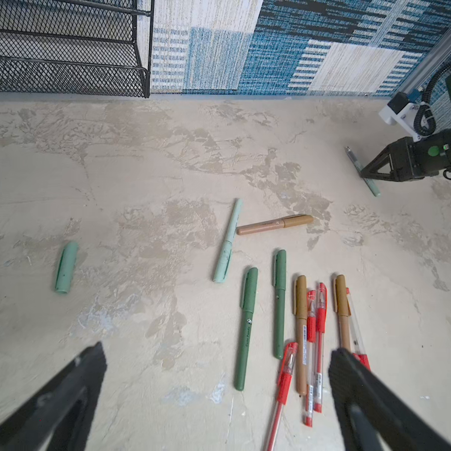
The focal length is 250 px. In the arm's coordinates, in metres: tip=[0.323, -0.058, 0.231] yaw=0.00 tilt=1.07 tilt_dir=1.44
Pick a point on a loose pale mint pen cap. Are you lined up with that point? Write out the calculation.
Loose pale mint pen cap: at (67, 267)
Where the gripper would land, going straight down: (168, 387)
Error right in the image ~ -0.126 m
Error up in the image ~ 0.110 m
Image right, in the arm's axes = (cos(yaw), sin(yaw)) = (cos(0.00), sin(0.00)) = (1.000, 0.000)
Image up, in the arm's axes = (-sin(yaw), cos(yaw)) = (0.000, 1.000)
Move = error right * image right + error up * image up = -0.126 * (1.000, 0.000) + 0.110 * (0.000, 1.000) = (-0.126, 0.110) m
Goal = tip + move = (0.323, -0.058) + (-0.126, 0.110) = (0.197, 0.052) m
Distance to move = sqrt((-0.126)**2 + 0.110**2) = 0.167 m
Lined up (within 0.02 m)? 0.167 >= 0.02, so no
